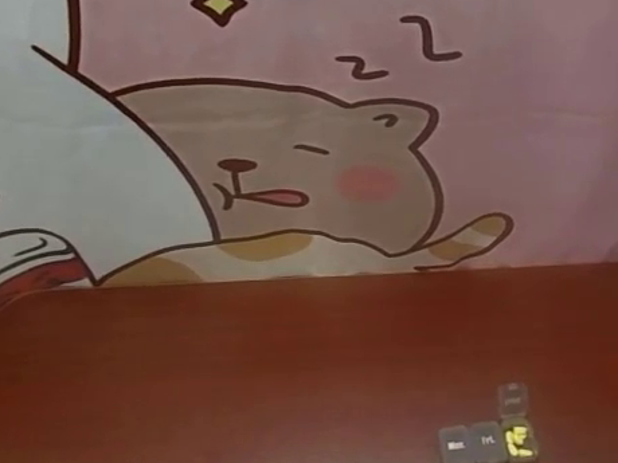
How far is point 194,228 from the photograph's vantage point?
0.706 metres

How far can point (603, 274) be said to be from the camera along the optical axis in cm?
70.7

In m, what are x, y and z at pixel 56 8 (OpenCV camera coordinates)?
(-0.188, -0.189, 0.511)

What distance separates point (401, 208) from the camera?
2.160 feet

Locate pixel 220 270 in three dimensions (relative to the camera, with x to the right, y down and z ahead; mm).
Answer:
(-100, 50, 761)

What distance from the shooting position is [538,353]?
64.0 centimetres

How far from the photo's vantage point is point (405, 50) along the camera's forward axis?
50.6cm

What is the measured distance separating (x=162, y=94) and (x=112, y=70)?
0.043 m

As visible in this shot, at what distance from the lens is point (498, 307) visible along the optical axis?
693mm

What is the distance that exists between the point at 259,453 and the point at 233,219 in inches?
10.26

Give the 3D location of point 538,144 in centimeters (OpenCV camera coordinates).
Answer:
(22.2, -9.4, 57.3)

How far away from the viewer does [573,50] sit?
0.486m

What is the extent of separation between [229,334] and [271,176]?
0.206 meters

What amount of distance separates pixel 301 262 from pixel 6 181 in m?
0.307

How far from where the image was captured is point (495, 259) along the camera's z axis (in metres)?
0.729

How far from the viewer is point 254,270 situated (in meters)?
0.757
